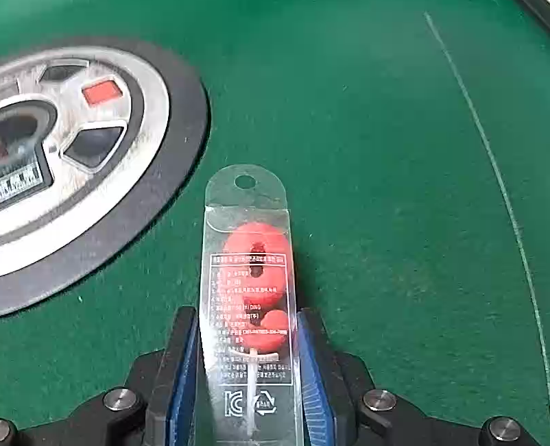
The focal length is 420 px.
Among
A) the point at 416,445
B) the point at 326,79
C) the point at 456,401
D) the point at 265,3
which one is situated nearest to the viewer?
the point at 416,445

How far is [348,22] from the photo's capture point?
288 mm

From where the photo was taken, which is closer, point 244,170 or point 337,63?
point 244,170

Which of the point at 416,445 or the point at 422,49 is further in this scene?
the point at 422,49

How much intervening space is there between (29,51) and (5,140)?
0.378 ft

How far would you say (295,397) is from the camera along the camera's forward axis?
0.104m

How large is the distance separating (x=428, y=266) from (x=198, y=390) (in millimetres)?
100

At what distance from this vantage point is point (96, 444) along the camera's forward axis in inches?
2.43

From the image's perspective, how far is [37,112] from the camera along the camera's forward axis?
21.2cm

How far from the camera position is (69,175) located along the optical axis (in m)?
0.181

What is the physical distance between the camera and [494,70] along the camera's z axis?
256 mm

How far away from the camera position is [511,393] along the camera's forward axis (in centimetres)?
12.4

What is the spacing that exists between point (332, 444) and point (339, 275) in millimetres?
87

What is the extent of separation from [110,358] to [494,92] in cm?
26.1

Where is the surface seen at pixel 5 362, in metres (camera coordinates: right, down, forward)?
(-0.096, 0.052, 0.124)

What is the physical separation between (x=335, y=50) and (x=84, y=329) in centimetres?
22.2

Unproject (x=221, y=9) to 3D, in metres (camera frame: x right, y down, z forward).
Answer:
(-0.040, -0.166, 0.297)

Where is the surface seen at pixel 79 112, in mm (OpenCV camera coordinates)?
(-108, -62, 212)

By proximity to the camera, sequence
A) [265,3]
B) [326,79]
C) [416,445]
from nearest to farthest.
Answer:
[416,445]
[326,79]
[265,3]

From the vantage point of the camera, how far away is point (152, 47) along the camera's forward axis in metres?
0.257

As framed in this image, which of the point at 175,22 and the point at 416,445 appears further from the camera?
the point at 175,22

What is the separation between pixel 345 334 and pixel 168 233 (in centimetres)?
7.8

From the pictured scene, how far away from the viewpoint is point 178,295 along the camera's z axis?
147 millimetres
